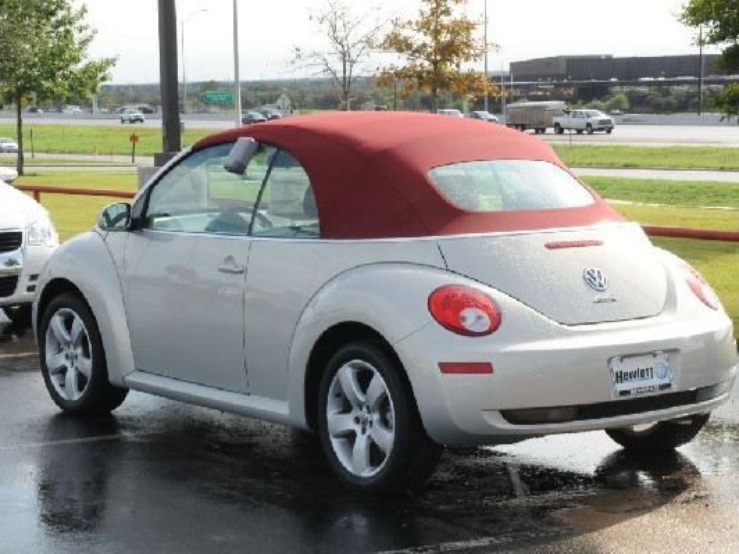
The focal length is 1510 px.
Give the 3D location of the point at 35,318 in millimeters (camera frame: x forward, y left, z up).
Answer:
(8859, 1969, -246)

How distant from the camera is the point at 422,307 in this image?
627 cm

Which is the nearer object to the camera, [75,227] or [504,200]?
[504,200]

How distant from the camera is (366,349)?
6465 millimetres

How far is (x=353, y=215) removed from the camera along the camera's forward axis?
22.3 ft

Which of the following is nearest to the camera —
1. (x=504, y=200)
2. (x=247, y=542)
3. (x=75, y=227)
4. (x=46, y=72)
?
(x=247, y=542)

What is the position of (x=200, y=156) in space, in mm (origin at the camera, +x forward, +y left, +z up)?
(7880, 884, 633)

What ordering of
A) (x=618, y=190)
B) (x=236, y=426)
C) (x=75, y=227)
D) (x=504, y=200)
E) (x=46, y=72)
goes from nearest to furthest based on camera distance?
(x=504, y=200)
(x=236, y=426)
(x=75, y=227)
(x=618, y=190)
(x=46, y=72)

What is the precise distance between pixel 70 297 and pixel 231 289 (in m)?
1.59

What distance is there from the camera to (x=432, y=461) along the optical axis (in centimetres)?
639

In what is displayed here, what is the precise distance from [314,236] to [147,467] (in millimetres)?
1395

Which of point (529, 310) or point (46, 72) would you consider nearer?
point (529, 310)

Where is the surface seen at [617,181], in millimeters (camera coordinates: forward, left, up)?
(37897, -6231, 2409)

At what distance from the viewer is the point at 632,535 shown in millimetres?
5903

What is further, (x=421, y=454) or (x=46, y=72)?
(x=46, y=72)

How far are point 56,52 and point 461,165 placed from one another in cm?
5108

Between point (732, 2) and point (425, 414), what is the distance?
16.8 metres

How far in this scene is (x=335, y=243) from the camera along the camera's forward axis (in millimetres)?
6788

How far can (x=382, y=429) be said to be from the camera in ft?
21.2

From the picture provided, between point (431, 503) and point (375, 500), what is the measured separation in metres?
0.24

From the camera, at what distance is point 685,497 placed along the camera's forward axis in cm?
650

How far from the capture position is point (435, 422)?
20.3 ft

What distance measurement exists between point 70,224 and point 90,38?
3516cm
